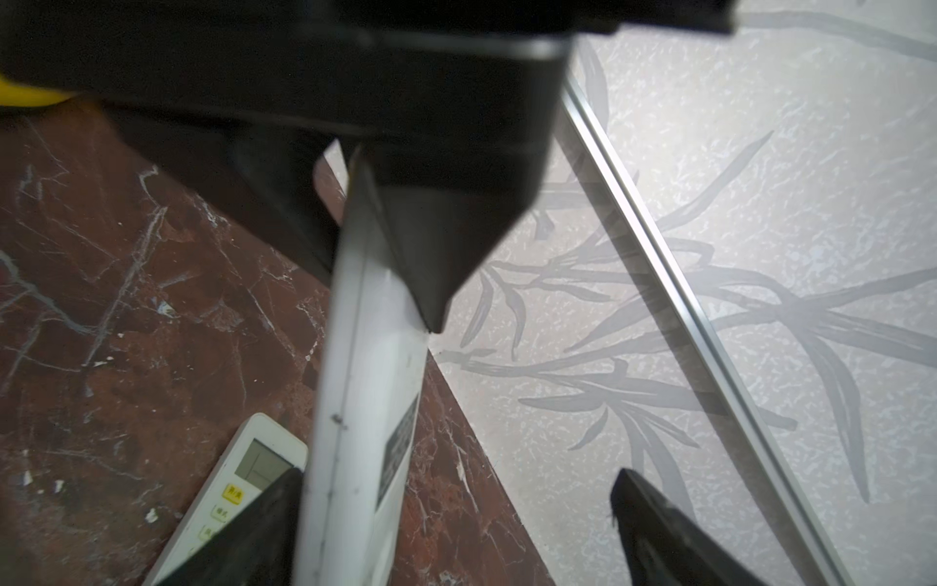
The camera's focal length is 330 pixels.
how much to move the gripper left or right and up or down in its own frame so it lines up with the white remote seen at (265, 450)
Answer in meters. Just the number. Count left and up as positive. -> [+0.131, -0.106]
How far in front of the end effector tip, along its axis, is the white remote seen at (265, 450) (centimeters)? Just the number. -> 10.0
